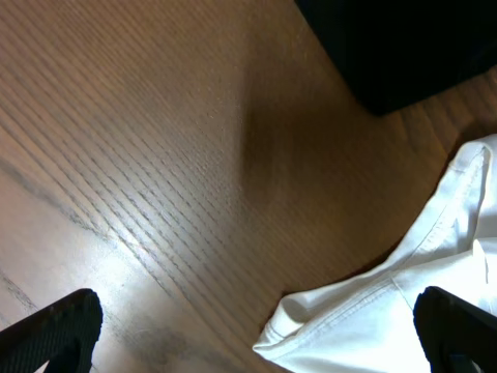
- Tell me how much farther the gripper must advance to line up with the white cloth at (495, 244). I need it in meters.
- 0.109m
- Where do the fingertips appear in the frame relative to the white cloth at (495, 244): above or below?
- below
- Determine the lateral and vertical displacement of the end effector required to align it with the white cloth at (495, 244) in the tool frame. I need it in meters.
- 0.155m right; 0.057m down
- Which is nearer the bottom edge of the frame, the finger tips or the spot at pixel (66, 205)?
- the finger tips
